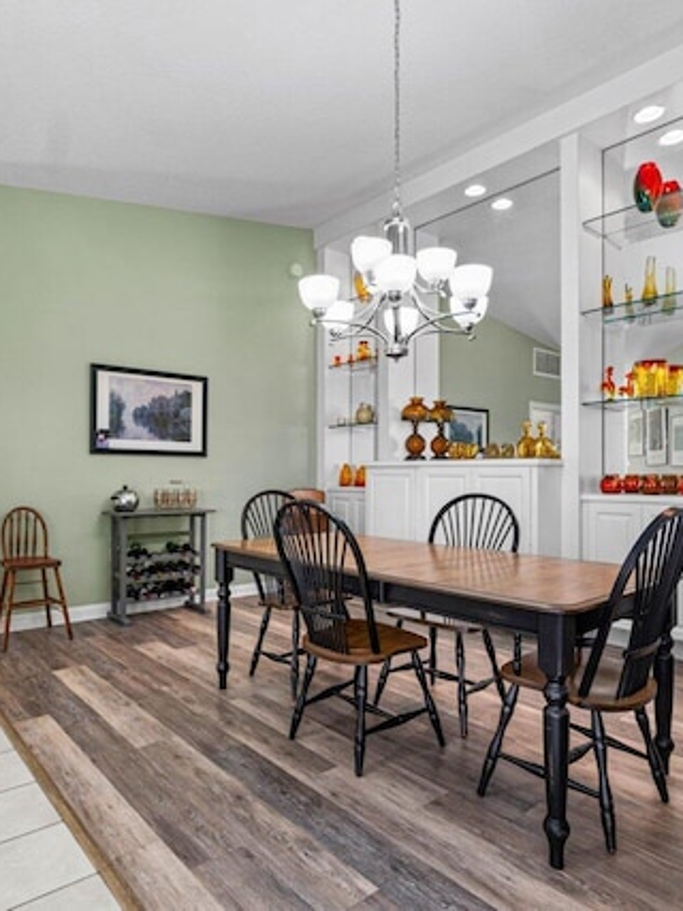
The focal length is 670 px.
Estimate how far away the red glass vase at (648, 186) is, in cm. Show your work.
Opposite edges: (652, 160), (643, 212)
True size ~ 30.1 cm
Size in the image = sqrt((652 - 643)**2 + (212 - 160)**2) = 53 px
Depth = focal length * true size / size in the image = 670 * 30.1 / 53 = 380.5 cm
